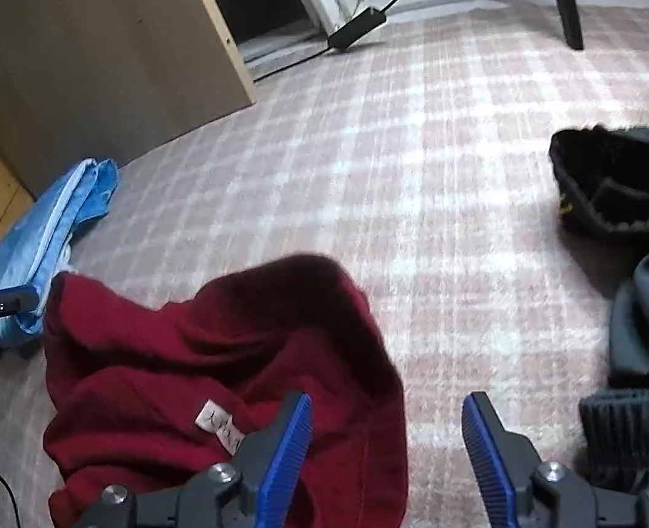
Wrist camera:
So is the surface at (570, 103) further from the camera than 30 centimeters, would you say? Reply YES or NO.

NO

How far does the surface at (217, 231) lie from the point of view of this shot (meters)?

0.272 meters

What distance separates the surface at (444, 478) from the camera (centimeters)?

12.3 centimeters

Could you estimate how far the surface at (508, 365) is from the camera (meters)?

0.135 meters

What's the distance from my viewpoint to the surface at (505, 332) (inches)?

5.6 inches

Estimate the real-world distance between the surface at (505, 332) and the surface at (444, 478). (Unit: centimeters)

6.5 centimeters

